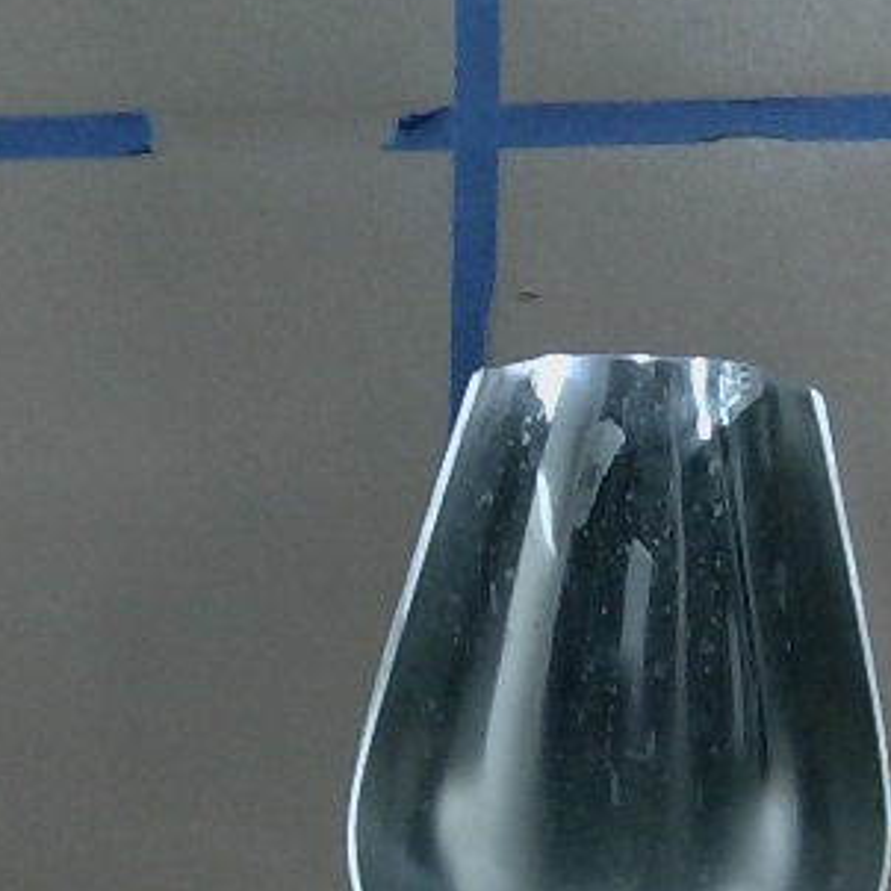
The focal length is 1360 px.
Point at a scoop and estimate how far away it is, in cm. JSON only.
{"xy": [621, 815], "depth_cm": 27.1}
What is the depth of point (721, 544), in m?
0.272
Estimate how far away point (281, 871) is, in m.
0.291
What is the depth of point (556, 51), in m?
0.296
